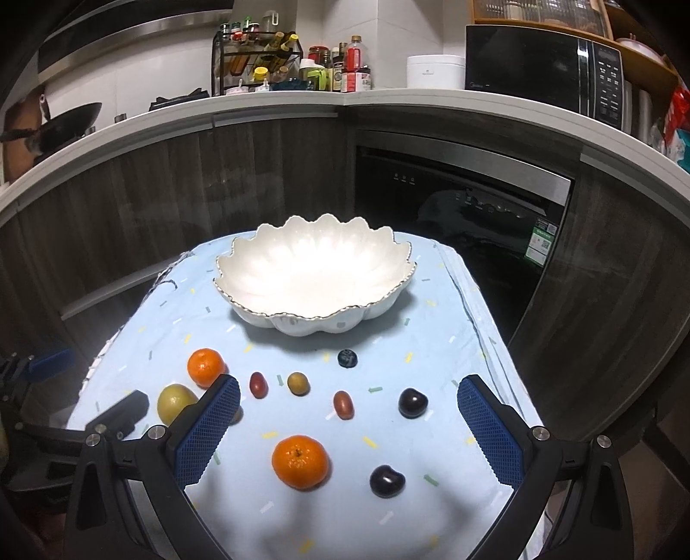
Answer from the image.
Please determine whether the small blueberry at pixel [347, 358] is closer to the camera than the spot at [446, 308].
yes
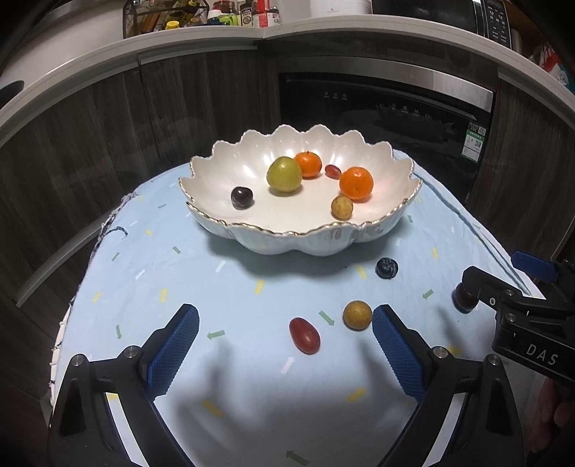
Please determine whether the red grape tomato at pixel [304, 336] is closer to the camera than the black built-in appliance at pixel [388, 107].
yes
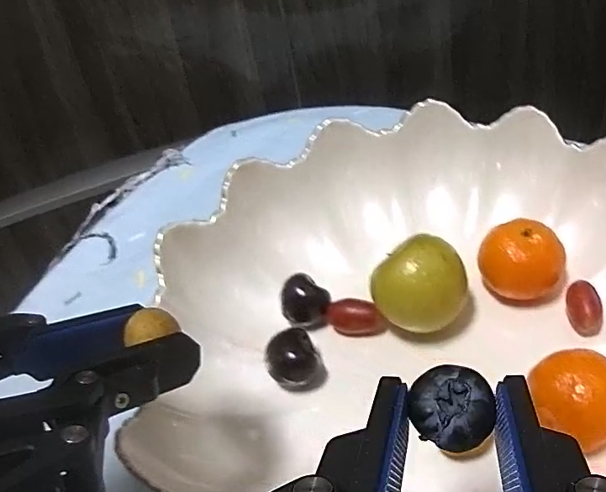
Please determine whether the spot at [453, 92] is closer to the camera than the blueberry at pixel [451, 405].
no
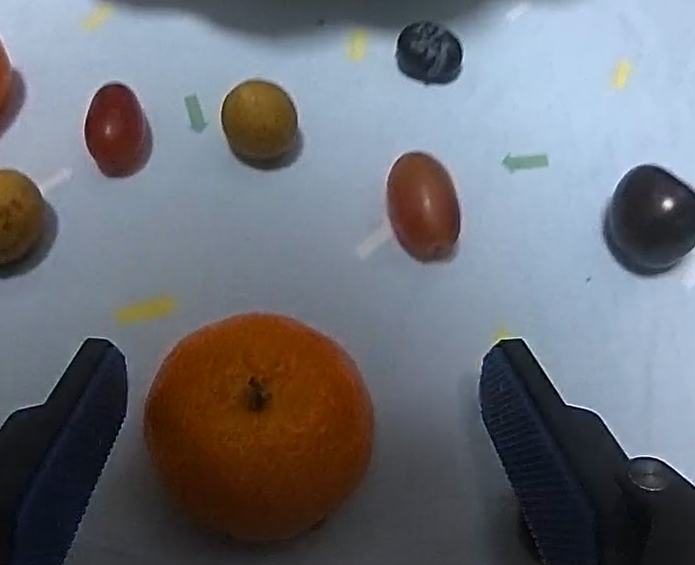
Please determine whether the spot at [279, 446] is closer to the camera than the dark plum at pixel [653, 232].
yes
